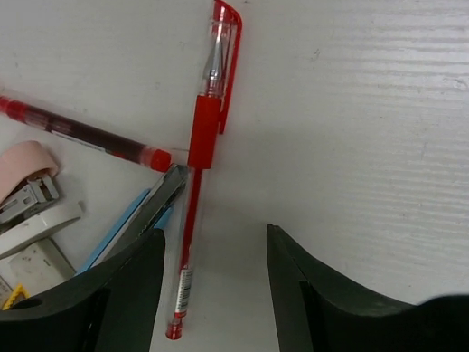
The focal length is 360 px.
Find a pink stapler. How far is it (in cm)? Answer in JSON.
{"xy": [7, 212], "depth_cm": 16.4}
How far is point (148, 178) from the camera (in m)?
0.164
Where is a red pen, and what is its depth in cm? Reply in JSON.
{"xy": [212, 101], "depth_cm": 14.1}
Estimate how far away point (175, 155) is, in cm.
15.8
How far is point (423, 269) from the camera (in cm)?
13.7
